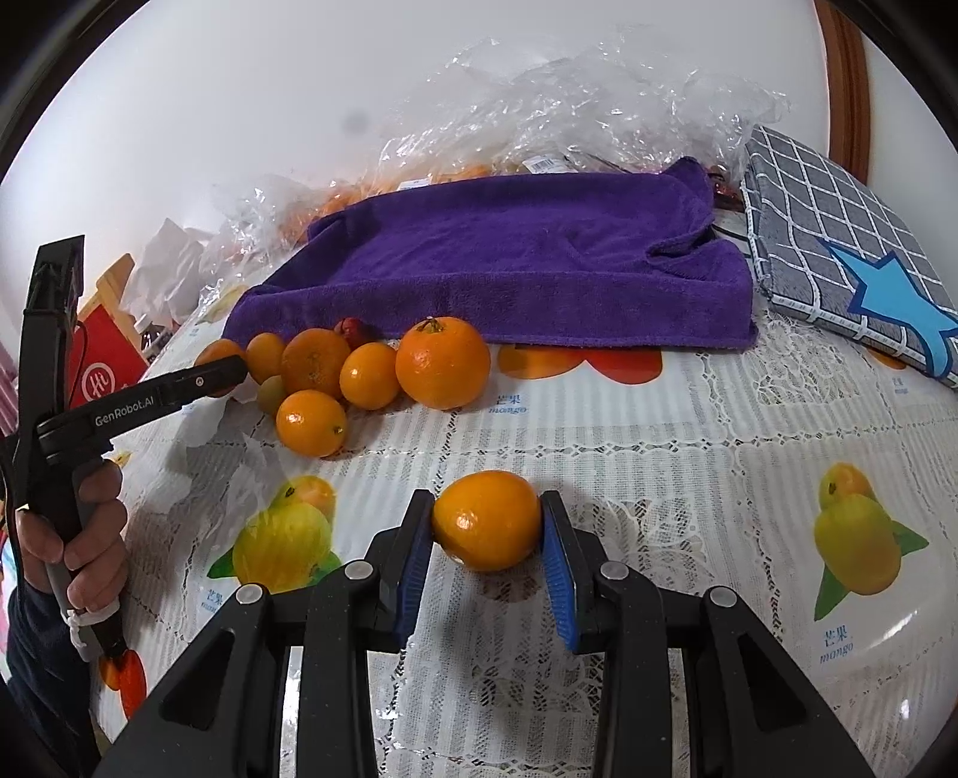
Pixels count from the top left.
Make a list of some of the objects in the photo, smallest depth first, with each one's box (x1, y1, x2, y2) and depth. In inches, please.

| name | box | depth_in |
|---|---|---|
| purple towel | [224, 158, 755, 349] | 8.6 |
| clear plastic bag | [198, 175, 368, 316] | 14.3 |

